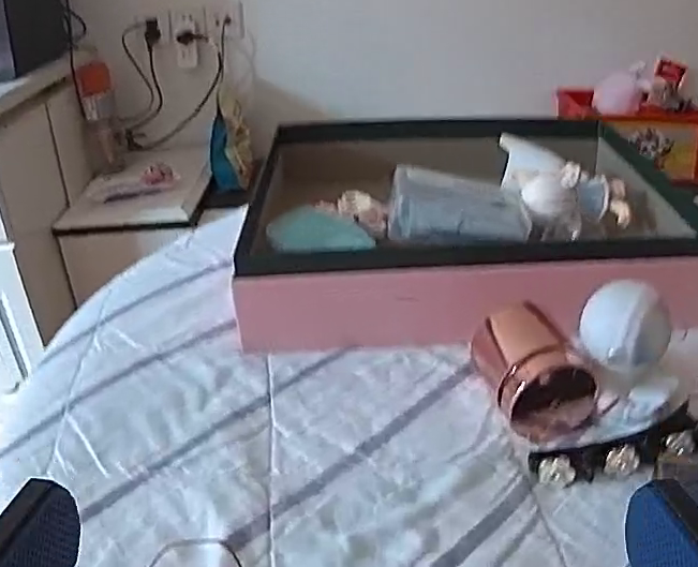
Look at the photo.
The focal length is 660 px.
Input: Tell me how far into the scene the point at (x=314, y=105) sits, measured from the camera.
Output: 153cm.
Input: Which of these two is further from the camera: the point at (x=38, y=198), the point at (x=239, y=168)?
Output: The point at (x=239, y=168).
Input: I want to know how far the point at (x=57, y=213) is from the camera.
Output: 128cm.
